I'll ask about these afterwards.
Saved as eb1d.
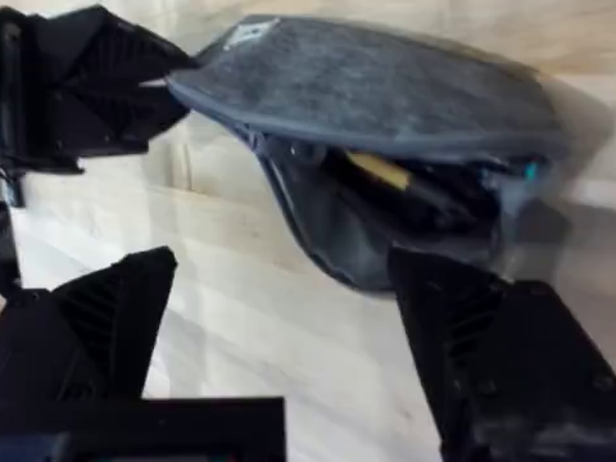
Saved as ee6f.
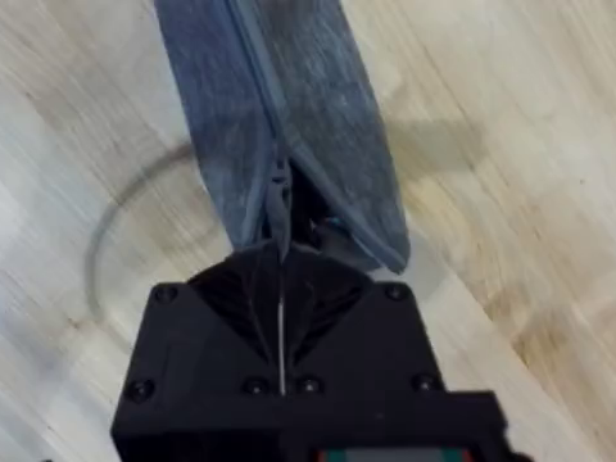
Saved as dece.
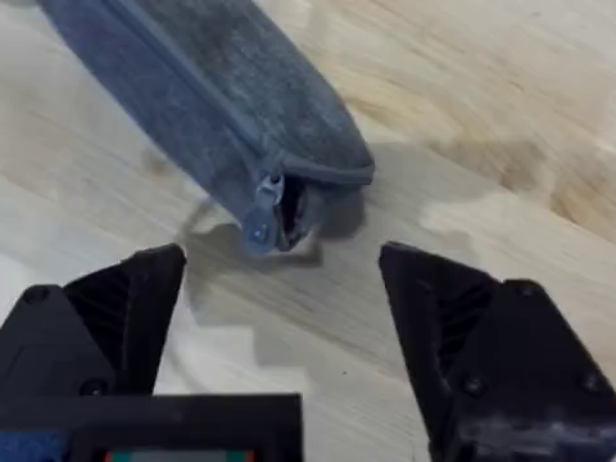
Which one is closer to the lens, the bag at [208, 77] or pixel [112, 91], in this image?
bag at [208, 77]
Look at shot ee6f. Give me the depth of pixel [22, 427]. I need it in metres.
0.301
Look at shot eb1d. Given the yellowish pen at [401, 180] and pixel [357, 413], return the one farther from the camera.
pixel [357, 413]
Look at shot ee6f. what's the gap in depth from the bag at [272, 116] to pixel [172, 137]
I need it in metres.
0.058
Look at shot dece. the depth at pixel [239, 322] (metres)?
0.302
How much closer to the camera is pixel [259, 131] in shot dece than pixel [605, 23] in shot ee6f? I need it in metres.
0.077
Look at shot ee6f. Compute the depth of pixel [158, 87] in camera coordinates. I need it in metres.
0.268
